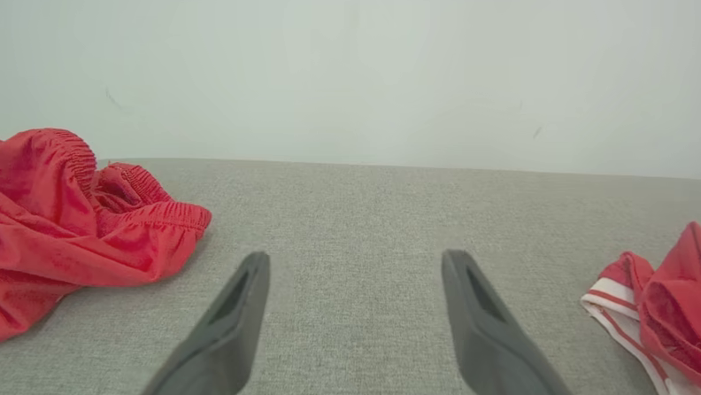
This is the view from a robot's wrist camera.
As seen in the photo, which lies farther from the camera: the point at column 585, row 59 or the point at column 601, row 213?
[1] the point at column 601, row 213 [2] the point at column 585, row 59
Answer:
2
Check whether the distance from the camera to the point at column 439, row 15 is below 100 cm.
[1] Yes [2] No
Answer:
1
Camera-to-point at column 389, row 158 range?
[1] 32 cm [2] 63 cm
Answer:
2
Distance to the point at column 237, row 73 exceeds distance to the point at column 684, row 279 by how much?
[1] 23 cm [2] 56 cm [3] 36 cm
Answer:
3
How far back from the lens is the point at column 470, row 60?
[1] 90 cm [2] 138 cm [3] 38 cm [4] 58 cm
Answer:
4
